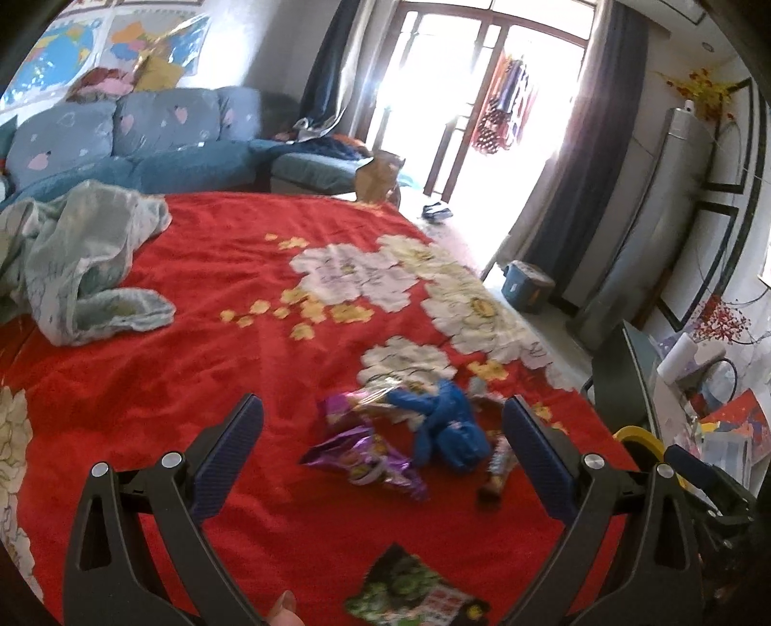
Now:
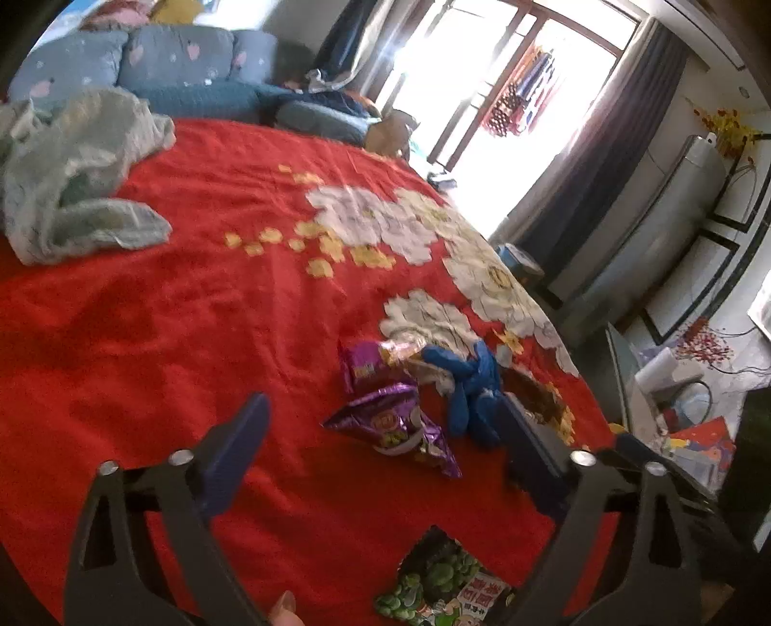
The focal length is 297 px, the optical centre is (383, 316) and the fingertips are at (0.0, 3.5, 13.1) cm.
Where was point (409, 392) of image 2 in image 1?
[366, 433]
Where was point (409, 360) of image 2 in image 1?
[375, 405]
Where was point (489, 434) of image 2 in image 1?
[453, 462]
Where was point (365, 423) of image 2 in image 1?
[335, 459]
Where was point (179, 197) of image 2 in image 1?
[179, 280]
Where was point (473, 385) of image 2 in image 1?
[433, 420]
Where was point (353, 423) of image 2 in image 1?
[327, 460]
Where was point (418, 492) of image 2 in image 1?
[387, 515]
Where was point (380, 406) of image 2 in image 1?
[344, 446]
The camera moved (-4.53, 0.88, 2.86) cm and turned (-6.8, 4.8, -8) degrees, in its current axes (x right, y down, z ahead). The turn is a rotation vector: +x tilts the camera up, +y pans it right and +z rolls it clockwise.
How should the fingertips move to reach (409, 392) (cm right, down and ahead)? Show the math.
In image 1: (366, 433)
Lens distortion: small
With the camera's turn undone = (366, 433) rotated by (6.8, -4.8, 8) degrees = (329, 390)
Parallax in x = 329 - 409 = -80 px
Pixels from centre = 329 - 383 = -54 px
Depth = (focal length × move right - pixels from centre × move ahead) / parallax = (297 × (-4.53) - (-54) × 2.86) / (-80) = (-1345.41 - (-154.44)) / (-80) = -1190.97 / (-80) = 14.9 cm
Right of the camera = (x - centre x) × depth / focal length = (409 - 383) × 14.9 / 297 = 1.3 cm
Down from the camera = (y - centre y) × depth / focal length = (392 - 316) × 14.9 / 297 = 3.8 cm
Offset = (right, down, depth) - fingertips = (1.3, 3.8, 14.9) - (0.0, 3.5, 13.1) = (1.3, 0.3, 1.8) cm
Between the fingers? no
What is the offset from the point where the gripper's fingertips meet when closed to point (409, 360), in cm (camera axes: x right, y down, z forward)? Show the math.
In image 1: (375, 405)
Lens distortion: small
With the camera's turn undone = (375, 405) rotated by (6.8, -4.8, 8) degrees = (341, 365)
Parallax in x = 341 - 409 = -68 px
Pixels from centre = 341 - 383 = -42 px
Depth = (focal length × move right - pixels from centre × move ahead) / parallax = (297 × (-4.53) - (-42) × 2.86) / (-68) = (-1345.41 - (-120.12)) / (-68) = -1225.29 / (-68) = 18.0 cm
Right of the camera = (x - centre x) × depth / focal length = (409 - 383) × 18.0 / 297 = 1.6 cm
Down from the camera = (y - centre y) × depth / focal length = (360 - 316) × 18.0 / 297 = 2.7 cm
Offset = (right, down, depth) - fingertips = (1.6, 2.7, 18.0) - (0.0, 3.5, 13.1) = (1.6, -0.8, 4.9) cm
Between the fingers? no
